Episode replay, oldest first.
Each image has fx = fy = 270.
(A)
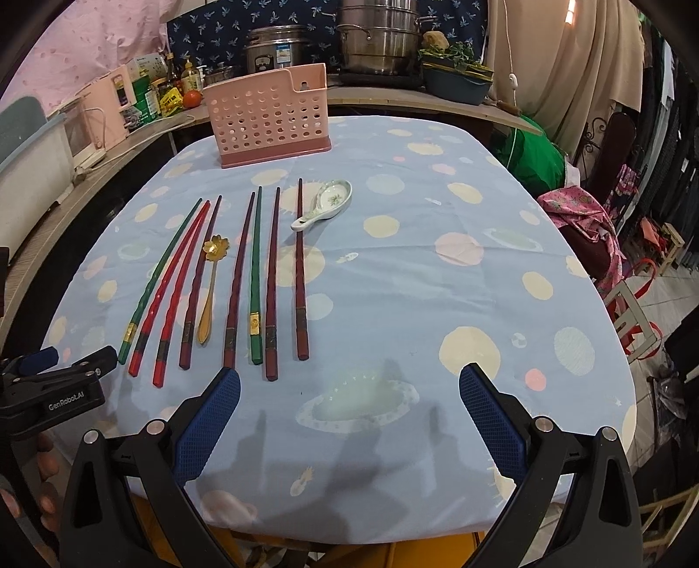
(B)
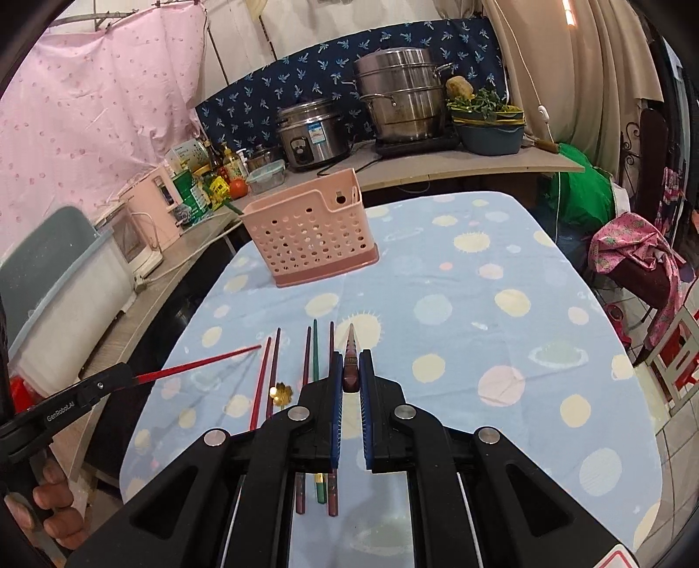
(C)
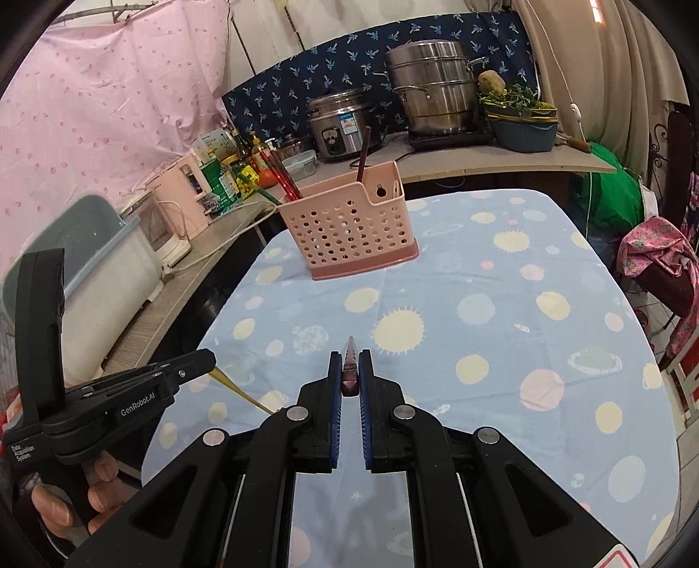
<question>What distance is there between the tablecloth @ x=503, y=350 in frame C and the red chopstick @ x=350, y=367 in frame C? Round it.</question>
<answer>Approximately 8 inches</answer>
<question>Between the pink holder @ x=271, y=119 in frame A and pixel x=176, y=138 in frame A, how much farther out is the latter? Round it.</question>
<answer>Approximately 11 inches</answer>
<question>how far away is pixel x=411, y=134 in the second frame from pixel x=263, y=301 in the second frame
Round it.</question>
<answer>Approximately 27 inches</answer>
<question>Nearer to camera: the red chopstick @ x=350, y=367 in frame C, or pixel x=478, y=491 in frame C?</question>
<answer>Pixel x=478, y=491 in frame C</answer>
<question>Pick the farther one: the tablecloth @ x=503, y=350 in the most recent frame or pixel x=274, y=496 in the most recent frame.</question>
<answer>The tablecloth @ x=503, y=350 in the most recent frame</answer>
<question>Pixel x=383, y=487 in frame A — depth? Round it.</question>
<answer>Approximately 5 inches</answer>
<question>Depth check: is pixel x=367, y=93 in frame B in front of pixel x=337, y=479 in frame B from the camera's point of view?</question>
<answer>Nope</answer>
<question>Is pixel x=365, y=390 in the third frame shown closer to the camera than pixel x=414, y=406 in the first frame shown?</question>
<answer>Yep</answer>
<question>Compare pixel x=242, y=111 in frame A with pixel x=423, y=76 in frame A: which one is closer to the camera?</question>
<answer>Pixel x=242, y=111 in frame A</answer>
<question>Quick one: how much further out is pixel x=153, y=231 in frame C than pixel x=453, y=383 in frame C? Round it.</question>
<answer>Approximately 17 inches</answer>
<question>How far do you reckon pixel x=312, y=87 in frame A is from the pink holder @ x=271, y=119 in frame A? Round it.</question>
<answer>Approximately 4 inches</answer>
